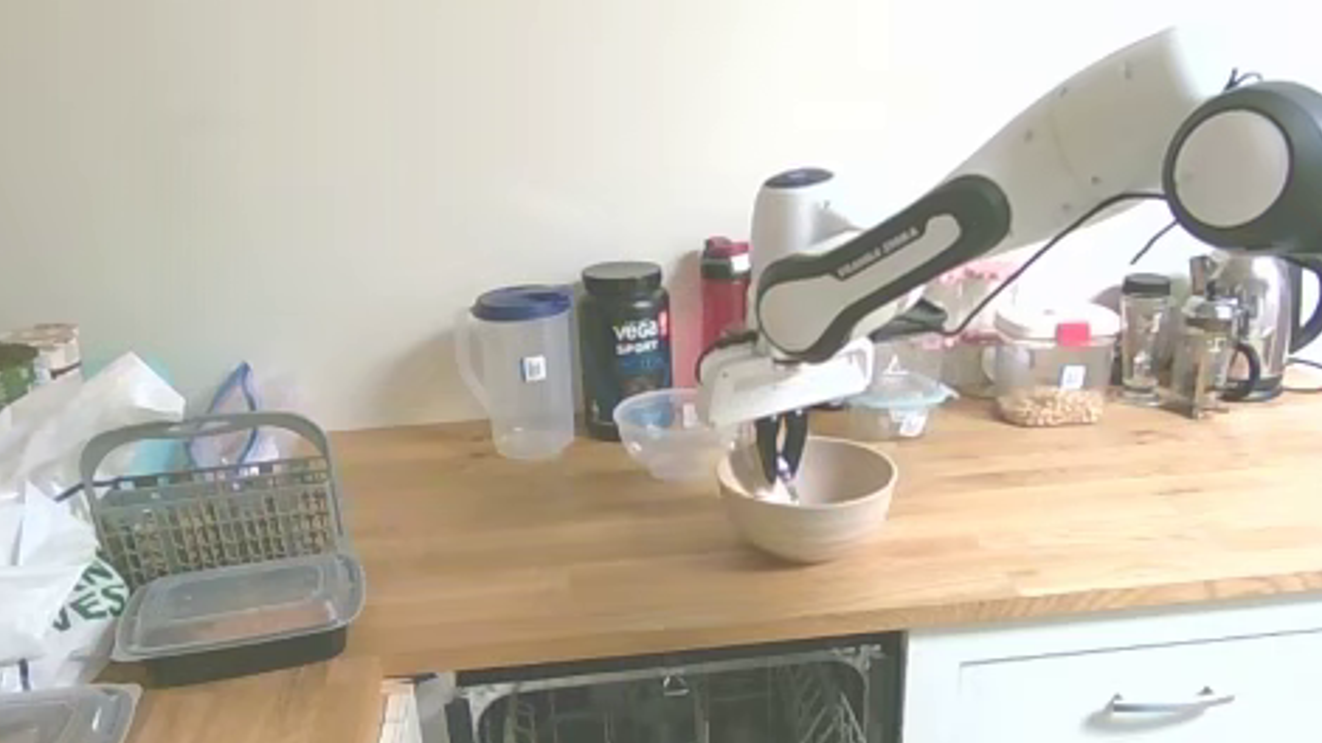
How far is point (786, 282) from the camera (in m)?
0.97
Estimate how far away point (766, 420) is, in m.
1.19
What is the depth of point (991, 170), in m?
0.84
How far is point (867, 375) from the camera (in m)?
1.20
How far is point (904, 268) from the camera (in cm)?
89.7
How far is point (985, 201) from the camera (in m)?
0.84
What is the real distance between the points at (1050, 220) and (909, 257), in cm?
10.7
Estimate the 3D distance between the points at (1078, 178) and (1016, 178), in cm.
4.4
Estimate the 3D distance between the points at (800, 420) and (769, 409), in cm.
5.4
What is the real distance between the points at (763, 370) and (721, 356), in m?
0.05
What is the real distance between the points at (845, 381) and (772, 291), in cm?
25.0
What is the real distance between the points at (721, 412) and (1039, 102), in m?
0.43
